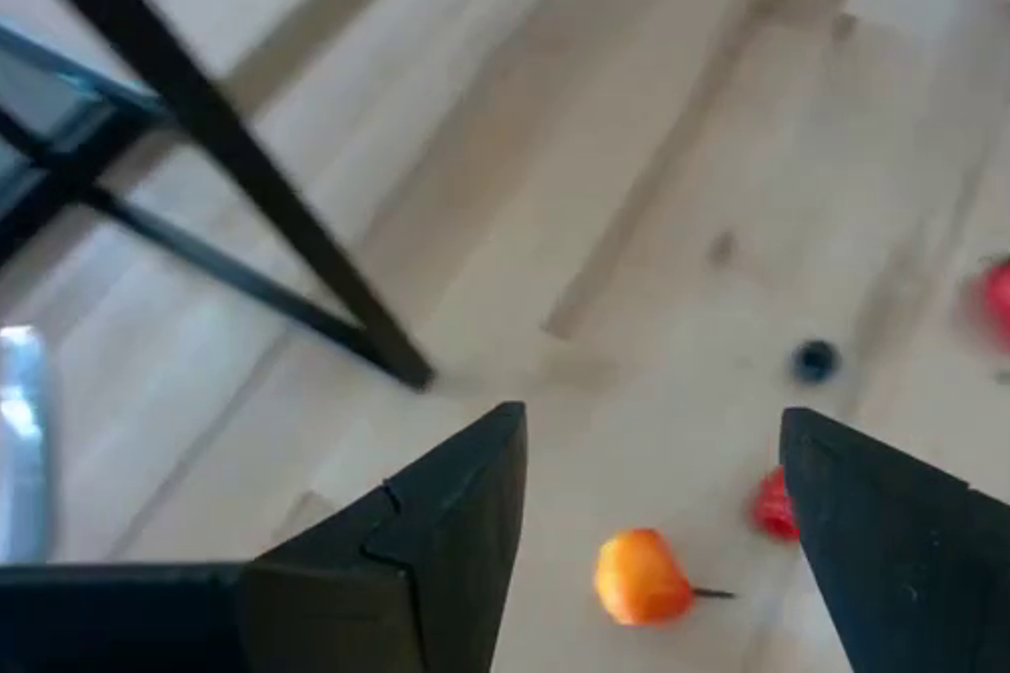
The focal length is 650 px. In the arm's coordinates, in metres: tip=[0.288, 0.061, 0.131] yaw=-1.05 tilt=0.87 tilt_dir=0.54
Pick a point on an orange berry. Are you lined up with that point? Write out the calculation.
Orange berry: at (642, 575)
Going straight down, the gripper lands at: (636, 552)
Error right in the picture ≈ 0.002 m
Error up in the picture ≈ -0.007 m
Picture right, in the arm's axes = (cos(yaw), sin(yaw)) = (cos(-1.05), sin(-1.05)) = (0.498, -0.867)
Picture up, in the arm's axes = (-sin(yaw), cos(yaw)) = (0.867, 0.498)
Move = error right × picture right + error up × picture up = 0.002 × (0.498, -0.867) + (-0.007) × (0.867, 0.498) = (-0.005, -0.005) m
Goal = tip + move = (0.288, 0.061) + (-0.005, -0.005) = (0.283, 0.056) m
Distance to move = √((-0.005)² + (-0.005)²) = 0.007 m
Lined up (within 0.02 m)? 0.007 < 0.02, so yes
